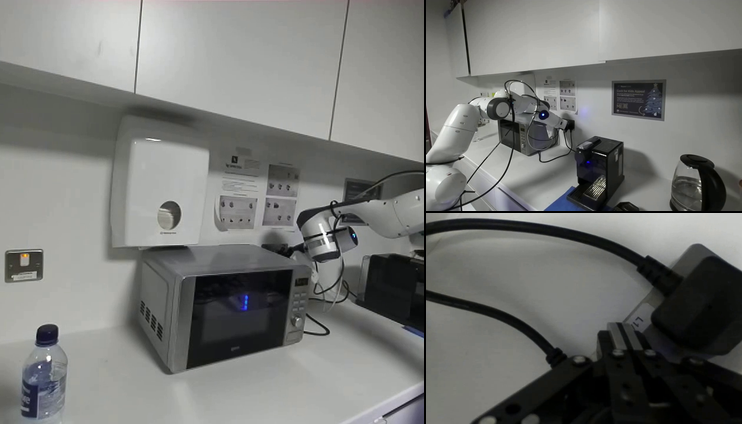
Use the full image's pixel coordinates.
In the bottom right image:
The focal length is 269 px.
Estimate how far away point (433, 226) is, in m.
0.167
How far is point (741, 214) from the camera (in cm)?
16.3
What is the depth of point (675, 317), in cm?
14.4
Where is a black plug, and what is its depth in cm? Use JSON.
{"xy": [705, 308], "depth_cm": 13.9}
